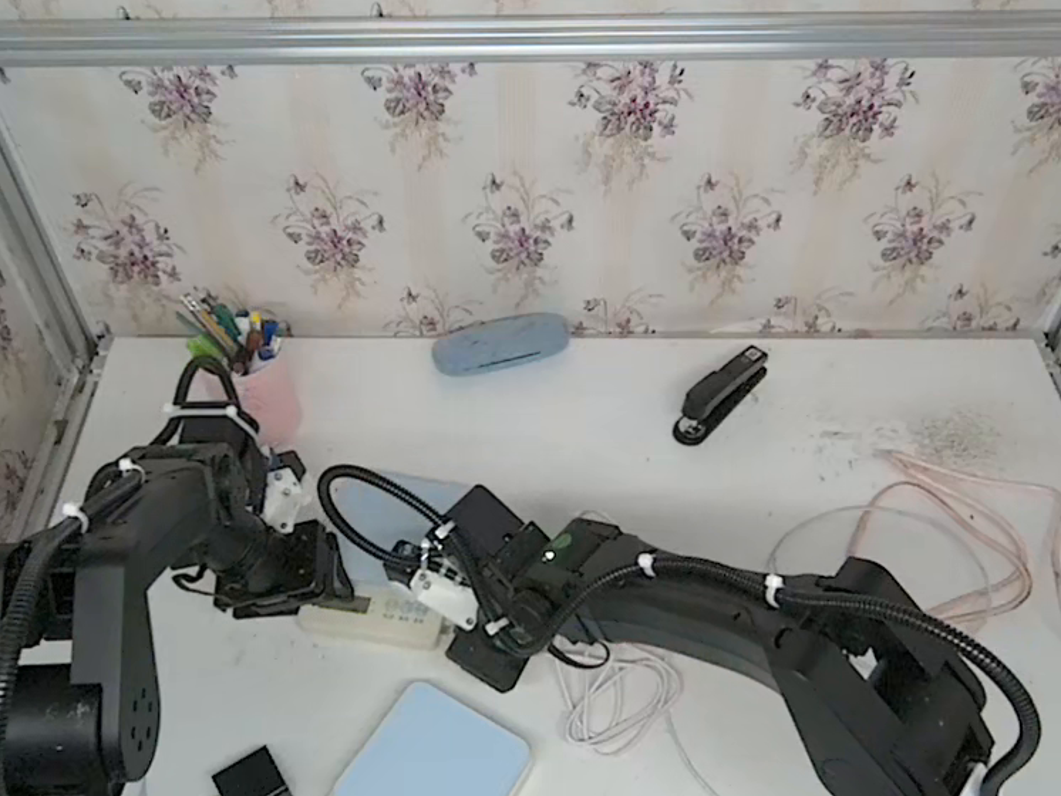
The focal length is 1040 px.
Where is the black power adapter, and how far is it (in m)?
(251, 786), 0.858 m
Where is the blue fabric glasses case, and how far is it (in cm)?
(516, 339), 119.0 cm
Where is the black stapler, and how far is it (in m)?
(724, 388), 1.119 m
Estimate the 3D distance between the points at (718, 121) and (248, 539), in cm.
62.9
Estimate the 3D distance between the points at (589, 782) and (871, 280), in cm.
67.5
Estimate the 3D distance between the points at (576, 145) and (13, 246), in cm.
60.4
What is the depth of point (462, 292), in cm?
120.6
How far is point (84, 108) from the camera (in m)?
1.027
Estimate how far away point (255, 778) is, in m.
0.867
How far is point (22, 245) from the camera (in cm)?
110.3
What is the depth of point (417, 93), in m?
1.034
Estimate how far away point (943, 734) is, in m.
0.571
